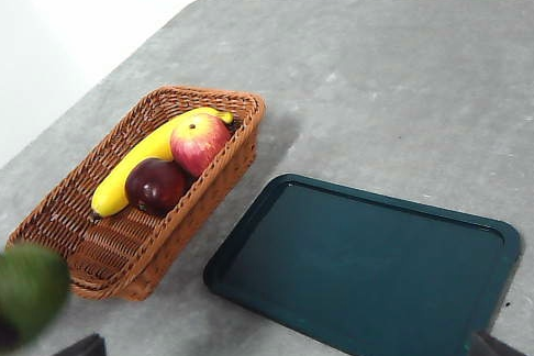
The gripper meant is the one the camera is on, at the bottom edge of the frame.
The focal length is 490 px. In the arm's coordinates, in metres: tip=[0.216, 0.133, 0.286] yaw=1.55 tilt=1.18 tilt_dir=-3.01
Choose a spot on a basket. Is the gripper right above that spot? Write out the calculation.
Basket: at (244, 133)
Going straight down, the gripper lands: below the image
Offset right in the image ≈ -0.111 m
Offset up in the image ≈ 0.386 m
Image right, in the arm's axes = (cos(yaw), sin(yaw)) = (cos(1.55), sin(1.55)) = (0.021, 1.000)
Image up, in the arm's axes = (-sin(yaw), cos(yaw)) = (-1.000, 0.021)
Move = offset right · image right + offset up · image up = -0.111 · (0.021, 1.000) + 0.386 · (-1.000, 0.021) = (-0.388, -0.103) m
Goal = tip + move = (0.216, 0.133) + (-0.388, -0.103) = (-0.172, 0.030) m
Length of the move = √((-0.388)² + (-0.103)²) = 0.401 m
Lined up (within 0.02 m)? 0.401 ≥ 0.02, so no
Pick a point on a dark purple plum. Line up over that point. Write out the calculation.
Dark purple plum: at (155, 184)
Going straight down, the gripper lands: below the image
Offset right in the image ≈ -0.210 m
Offset up in the image ≈ 0.339 m
Image right, in the arm's axes = (cos(yaw), sin(yaw)) = (cos(1.55), sin(1.55)) = (0.021, 1.000)
Image up, in the arm's axes = (-sin(yaw), cos(yaw)) = (-1.000, 0.021)
Move = offset right · image right + offset up · image up = -0.210 · (0.021, 1.000) + 0.339 · (-1.000, 0.021) = (-0.343, -0.203) m
Goal = tip + move = (0.216, 0.133) + (-0.343, -0.203) = (-0.127, -0.070) m
Length of the move = √((-0.343)² + (-0.203)²) = 0.399 m
Already lined up (within 0.02 m)? 0.399 ≥ 0.02, so no
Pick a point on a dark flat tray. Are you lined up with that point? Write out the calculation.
Dark flat tray: at (366, 275)
Going straight down, the gripper lands: below the image
Offset right in the image ≈ -0.012 m
Offset up in the image ≈ 0.220 m
Image right, in the arm's axes = (cos(yaw), sin(yaw)) = (cos(1.55), sin(1.55)) = (0.021, 1.000)
Image up, in the arm's axes = (-sin(yaw), cos(yaw)) = (-1.000, 0.021)
Move = offset right · image right + offset up · image up = -0.012 · (0.021, 1.000) + 0.220 · (-1.000, 0.021) = (-0.220, -0.007) m
Goal = tip + move = (0.216, 0.133) + (-0.220, -0.007) = (-0.004, 0.126) m
Length of the move = √((-0.220)² + (-0.007)²) = 0.220 m
Lined up (within 0.02 m)? 0.220 ≥ 0.02, so no
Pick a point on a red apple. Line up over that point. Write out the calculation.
Red apple: at (199, 142)
Going straight down, the gripper lands: below the image
Offset right in the image ≈ -0.159 m
Offset up in the image ≈ 0.378 m
Image right, in the arm's axes = (cos(yaw), sin(yaw)) = (cos(1.55), sin(1.55)) = (0.021, 1.000)
Image up, in the arm's axes = (-sin(yaw), cos(yaw)) = (-1.000, 0.021)
Move = offset right · image right + offset up · image up = -0.159 · (0.021, 1.000) + 0.378 · (-1.000, 0.021) = (-0.381, -0.151) m
Goal = tip + move = (0.216, 0.133) + (-0.381, -0.151) = (-0.165, -0.018) m
Length of the move = √((-0.381)² + (-0.151)²) = 0.410 m
Already lined up (within 0.02 m)? 0.410 ≥ 0.02, so no
